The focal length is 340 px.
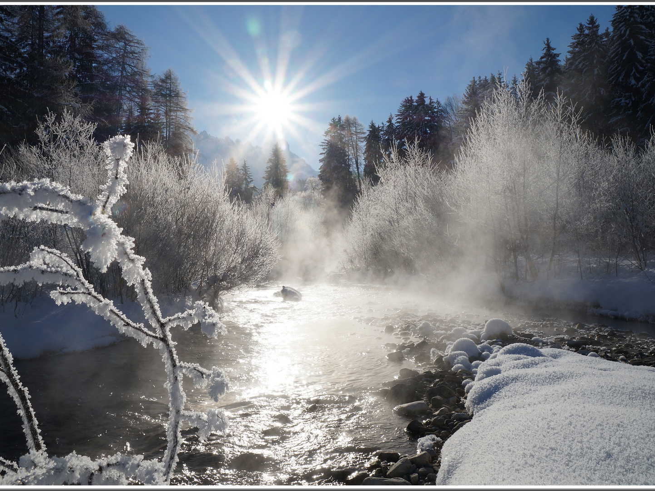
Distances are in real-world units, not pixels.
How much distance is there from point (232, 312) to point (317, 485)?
8.39 metres

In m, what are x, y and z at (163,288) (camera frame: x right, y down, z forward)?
(-4.54, 1.20, 9.10)

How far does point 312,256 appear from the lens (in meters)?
28.5

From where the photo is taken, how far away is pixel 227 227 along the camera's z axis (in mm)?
10418

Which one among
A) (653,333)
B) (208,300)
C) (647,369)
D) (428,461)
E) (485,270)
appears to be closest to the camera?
(428,461)

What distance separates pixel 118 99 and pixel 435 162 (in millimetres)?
23393

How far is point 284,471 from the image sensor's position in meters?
3.15

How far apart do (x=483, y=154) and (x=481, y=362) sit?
26.0 ft

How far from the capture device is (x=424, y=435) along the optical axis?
374 centimetres

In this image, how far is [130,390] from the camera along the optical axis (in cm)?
494

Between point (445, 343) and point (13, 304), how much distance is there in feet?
30.2

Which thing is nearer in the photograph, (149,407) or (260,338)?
(149,407)

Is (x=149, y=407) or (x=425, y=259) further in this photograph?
(x=425, y=259)

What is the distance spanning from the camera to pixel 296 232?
92.0 feet

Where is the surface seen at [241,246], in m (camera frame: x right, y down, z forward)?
(-2.77, 0.03, 10.63)

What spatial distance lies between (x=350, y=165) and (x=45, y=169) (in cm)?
3080

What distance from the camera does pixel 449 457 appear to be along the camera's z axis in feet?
9.98

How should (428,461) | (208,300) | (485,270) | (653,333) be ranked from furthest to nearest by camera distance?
(485,270), (208,300), (653,333), (428,461)

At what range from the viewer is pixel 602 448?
7.64 ft

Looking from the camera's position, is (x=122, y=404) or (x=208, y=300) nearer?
(x=122, y=404)

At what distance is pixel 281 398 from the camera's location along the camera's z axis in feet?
15.4

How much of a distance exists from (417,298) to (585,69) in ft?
72.2

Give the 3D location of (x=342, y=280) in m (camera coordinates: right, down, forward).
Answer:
(0.87, 2.12, 20.23)
